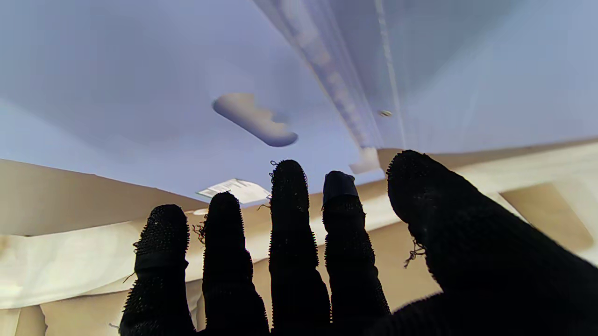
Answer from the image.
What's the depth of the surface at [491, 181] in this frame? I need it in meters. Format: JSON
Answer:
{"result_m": 0.451}
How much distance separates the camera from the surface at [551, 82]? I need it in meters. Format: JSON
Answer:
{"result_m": 0.237}
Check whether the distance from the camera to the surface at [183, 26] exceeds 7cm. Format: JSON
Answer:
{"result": true}
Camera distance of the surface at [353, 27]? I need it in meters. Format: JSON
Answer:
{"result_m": 0.152}
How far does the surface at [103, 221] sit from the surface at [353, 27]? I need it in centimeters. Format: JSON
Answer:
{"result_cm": 52.2}
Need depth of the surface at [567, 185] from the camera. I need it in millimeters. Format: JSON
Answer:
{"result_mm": 439}
